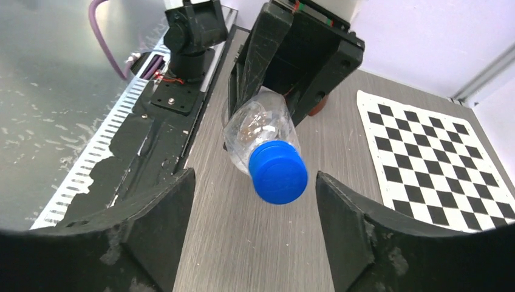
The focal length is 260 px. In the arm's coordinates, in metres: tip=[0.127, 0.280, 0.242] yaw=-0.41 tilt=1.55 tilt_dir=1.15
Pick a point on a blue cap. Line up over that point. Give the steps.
Blue cap: at (277, 170)
Where the gripper would land: (253, 176)
Offset right in the picture ≈ 0.007 m
Offset up in the picture ≈ -0.007 m (as if seen from straight overhead; perspective puts the point's pixel above the landing spot)
Picture right, in the arm's axes = (cos(yaw), sin(yaw)) = (cos(-0.41), sin(-0.41)) = (0.917, -0.399)
Picture up, in the arm's axes = (-sin(yaw), cos(yaw)) = (0.399, 0.917)
Move = offset right × picture right + offset up × picture up = 0.007 × (0.917, -0.399) + (-0.007) × (0.399, 0.917) = (0.004, -0.009) m
Target = tip + move = (0.127, 0.280) + (0.004, -0.009) = (0.131, 0.271) m
Length of the move = √(0.004² + (-0.009)²) = 0.010 m
Lined up before the move (within 0.02 m)? 0.010 < 0.02, so yes
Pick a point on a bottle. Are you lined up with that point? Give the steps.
Bottle: at (260, 135)
Where the gripper would land: (253, 176)
Offset right in the picture ≈ 0.002 m
Offset up in the picture ≈ 0.027 m
Picture right, in the arm's axes = (cos(yaw), sin(yaw)) = (cos(-0.41), sin(-0.41)) = (0.917, -0.399)
Picture up, in the arm's axes = (-sin(yaw), cos(yaw)) = (0.399, 0.917)
Move = offset right × picture right + offset up × picture up = 0.002 × (0.917, -0.399) + 0.027 × (0.399, 0.917) = (0.013, 0.024) m
Target = tip + move = (0.127, 0.280) + (0.013, 0.024) = (0.140, 0.304) m
Length of the move = √(0.013² + 0.024²) = 0.027 m
Lined up (within 0.02 m)? 0.027 ≥ 0.02, so no
